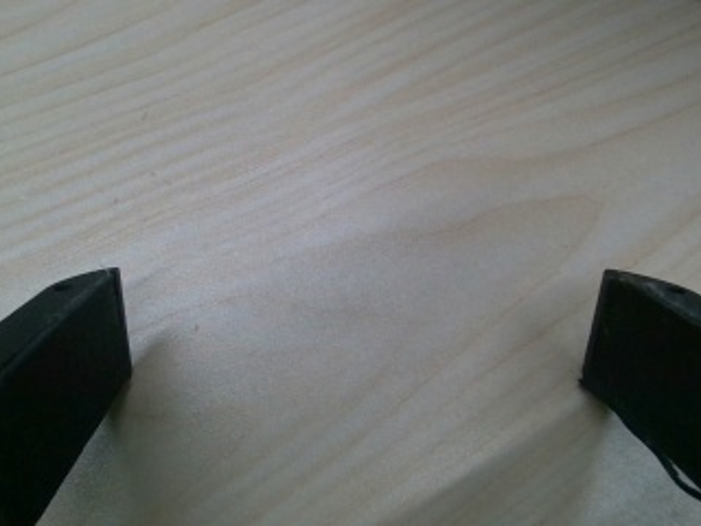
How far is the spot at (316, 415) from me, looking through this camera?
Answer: It's roughly 9.5 cm from the lens.
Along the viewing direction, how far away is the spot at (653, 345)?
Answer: The depth is 7.4 cm.
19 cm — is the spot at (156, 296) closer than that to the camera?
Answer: Yep
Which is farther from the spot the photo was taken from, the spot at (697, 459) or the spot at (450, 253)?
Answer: The spot at (450, 253) is further away.
